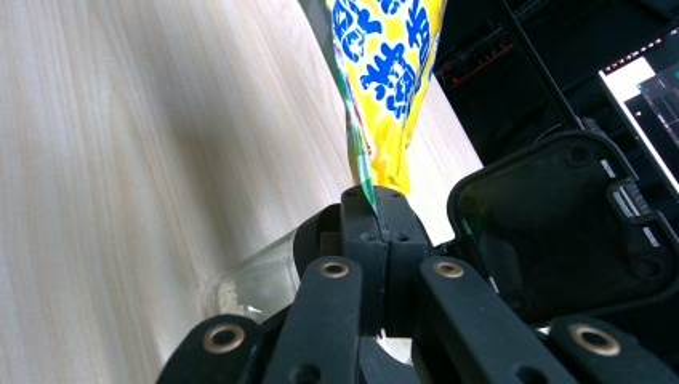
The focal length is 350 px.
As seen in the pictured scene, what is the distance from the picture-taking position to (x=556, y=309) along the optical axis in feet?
0.479

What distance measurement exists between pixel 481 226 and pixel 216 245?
0.133 m

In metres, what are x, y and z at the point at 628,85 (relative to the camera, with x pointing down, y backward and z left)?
(-0.439, -1.420, -1.191)

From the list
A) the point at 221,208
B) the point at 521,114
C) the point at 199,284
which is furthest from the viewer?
the point at 521,114

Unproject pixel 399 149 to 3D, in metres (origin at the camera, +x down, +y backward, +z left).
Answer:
(-0.015, -0.123, -0.021)

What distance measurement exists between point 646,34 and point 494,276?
1.840 m

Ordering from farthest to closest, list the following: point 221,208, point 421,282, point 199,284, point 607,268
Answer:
point 221,208 > point 199,284 > point 607,268 > point 421,282

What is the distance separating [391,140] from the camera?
117mm

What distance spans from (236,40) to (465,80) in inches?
80.05

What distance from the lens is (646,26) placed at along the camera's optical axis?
1.425m

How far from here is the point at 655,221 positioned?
5.09 inches

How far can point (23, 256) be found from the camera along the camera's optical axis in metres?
0.126

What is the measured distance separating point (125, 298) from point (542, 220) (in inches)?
7.06

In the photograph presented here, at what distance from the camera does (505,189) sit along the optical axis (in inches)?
6.30

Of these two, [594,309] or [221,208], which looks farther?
[221,208]

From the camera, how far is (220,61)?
0.245 m

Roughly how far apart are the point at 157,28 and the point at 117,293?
0.166 meters

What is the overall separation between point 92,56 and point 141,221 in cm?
9.3

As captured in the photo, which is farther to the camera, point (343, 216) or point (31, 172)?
point (31, 172)

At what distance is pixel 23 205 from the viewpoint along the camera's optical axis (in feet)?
0.435

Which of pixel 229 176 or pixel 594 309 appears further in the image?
pixel 229 176

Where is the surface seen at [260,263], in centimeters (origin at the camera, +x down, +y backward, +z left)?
(3.9, -18.9, 4.3)

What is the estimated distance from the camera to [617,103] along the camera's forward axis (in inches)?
57.12
